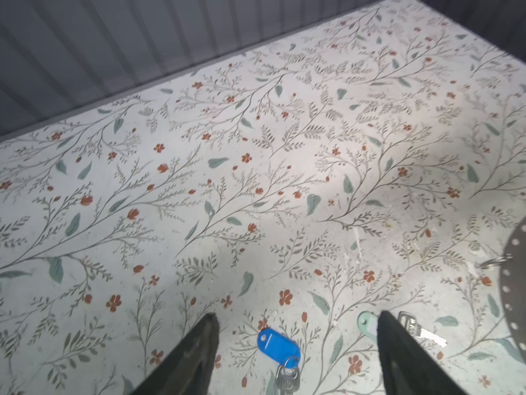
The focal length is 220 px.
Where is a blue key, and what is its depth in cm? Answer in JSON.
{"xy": [277, 346], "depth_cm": 23.7}
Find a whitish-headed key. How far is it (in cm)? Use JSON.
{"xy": [424, 332], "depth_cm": 24.6}
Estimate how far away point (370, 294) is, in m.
0.263
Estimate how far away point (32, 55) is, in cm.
34.2
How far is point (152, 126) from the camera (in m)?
0.377
